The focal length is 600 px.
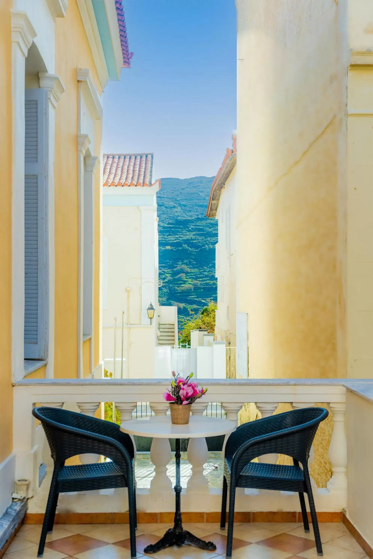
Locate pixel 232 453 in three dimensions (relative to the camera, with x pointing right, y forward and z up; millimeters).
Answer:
(278, 3648, -1050)

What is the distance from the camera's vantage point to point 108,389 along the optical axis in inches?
152

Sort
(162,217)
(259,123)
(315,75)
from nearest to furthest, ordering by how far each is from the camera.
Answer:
1. (315,75)
2. (259,123)
3. (162,217)

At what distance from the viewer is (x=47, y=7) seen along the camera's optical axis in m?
5.24

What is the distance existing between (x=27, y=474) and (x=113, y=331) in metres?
14.4

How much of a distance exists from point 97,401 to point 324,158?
403 cm

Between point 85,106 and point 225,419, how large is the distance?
5.65 meters

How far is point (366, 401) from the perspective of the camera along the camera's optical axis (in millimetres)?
3455

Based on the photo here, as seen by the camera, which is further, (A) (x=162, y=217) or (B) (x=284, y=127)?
(A) (x=162, y=217)

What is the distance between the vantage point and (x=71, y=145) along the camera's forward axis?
692cm

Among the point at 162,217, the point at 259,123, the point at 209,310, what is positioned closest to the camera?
the point at 259,123

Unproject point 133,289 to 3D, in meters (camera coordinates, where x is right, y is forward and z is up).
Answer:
(-1.76, 20.11, -0.35)

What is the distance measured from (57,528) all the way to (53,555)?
376 millimetres

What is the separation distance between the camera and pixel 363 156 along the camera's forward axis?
5836mm

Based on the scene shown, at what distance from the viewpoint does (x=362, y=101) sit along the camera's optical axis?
19.1 feet

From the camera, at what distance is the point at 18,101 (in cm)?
395

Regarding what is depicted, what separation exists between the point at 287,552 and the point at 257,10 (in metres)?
9.57

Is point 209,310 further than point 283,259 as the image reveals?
Yes

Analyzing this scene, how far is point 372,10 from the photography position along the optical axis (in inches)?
226

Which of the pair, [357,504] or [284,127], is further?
[284,127]

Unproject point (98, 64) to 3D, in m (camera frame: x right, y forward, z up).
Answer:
(-1.41, 9.63, 3.43)

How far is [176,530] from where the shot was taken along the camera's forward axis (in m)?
3.41

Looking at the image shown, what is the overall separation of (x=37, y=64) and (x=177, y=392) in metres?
3.18
